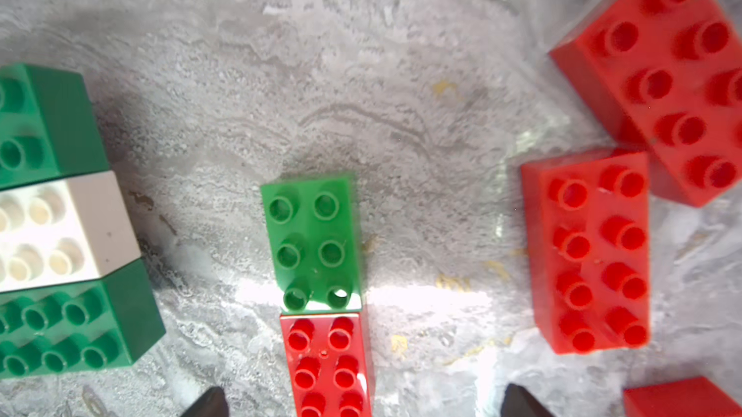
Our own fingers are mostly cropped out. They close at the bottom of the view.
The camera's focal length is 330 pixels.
Which sits nearest the claw tips: the red plastic lego brick at (656,62) or the green lego plate at (310,212)? Answer in a sentence.
Answer:
The green lego plate is closer.
